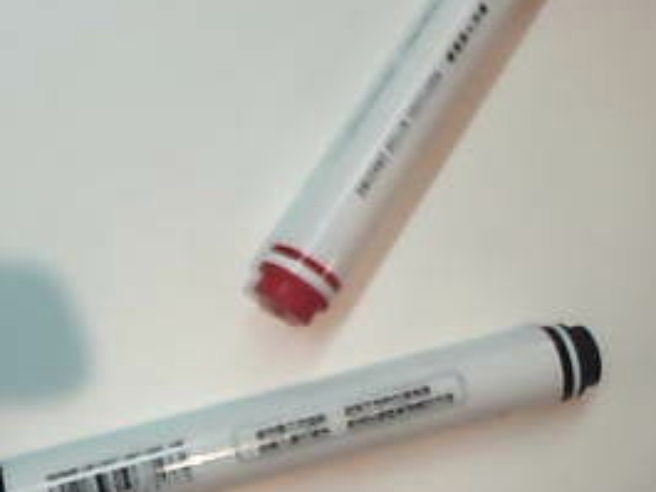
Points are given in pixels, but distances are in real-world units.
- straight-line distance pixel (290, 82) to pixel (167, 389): 6.6 cm
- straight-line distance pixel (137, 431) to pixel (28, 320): 3.0 cm
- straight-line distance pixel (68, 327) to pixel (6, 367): 1.3 cm
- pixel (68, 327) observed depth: 20.9 cm
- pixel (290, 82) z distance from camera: 22.6 cm
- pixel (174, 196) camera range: 21.7 cm
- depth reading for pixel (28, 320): 20.7 cm
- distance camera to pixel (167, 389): 21.0 cm
